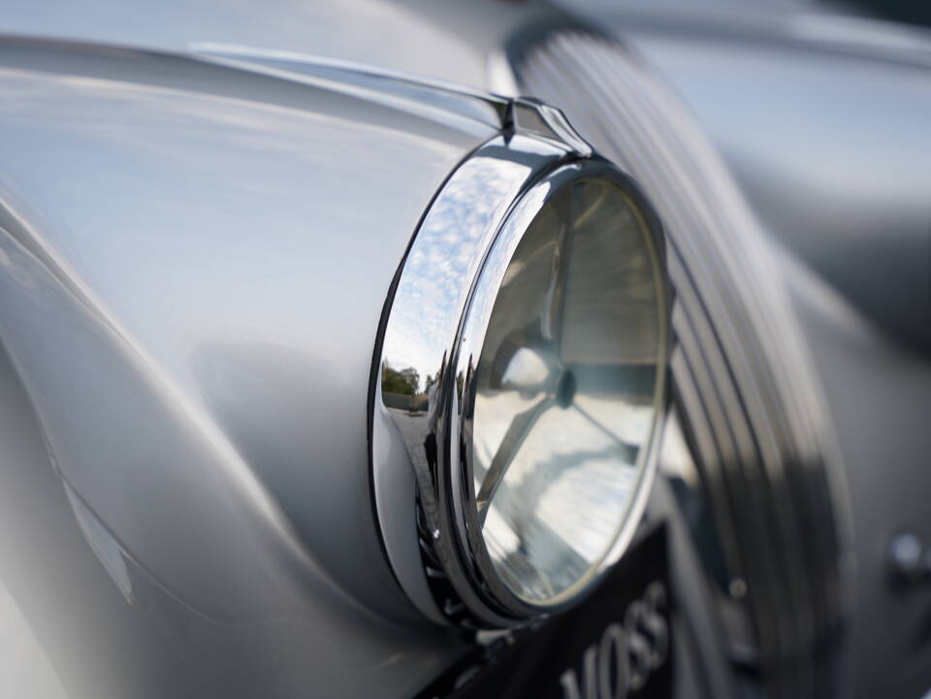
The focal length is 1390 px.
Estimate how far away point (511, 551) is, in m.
0.536
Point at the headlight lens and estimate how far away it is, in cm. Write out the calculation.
Pixel: (567, 390)
Opposite edges: (535, 603), (599, 178)
Span in pixels = √((599 - 535)² + (603 - 178)²) = 430 px
True span ≈ 17.2 cm
Depth = focal length · true span / span in pixels = 1390 · 17.2 / 430 = 55.6 cm
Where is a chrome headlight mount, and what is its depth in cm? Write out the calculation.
Pixel: (521, 380)
Opposite edges: (482, 624), (556, 112)
Span in pixels = √((556 - 482)² + (624 - 112)²) = 517 px
True span ≈ 19.9 cm
Depth = focal length · true span / span in pixels = 1390 · 19.9 / 517 = 53.5 cm
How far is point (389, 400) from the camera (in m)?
0.513
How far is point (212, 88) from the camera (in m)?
0.567
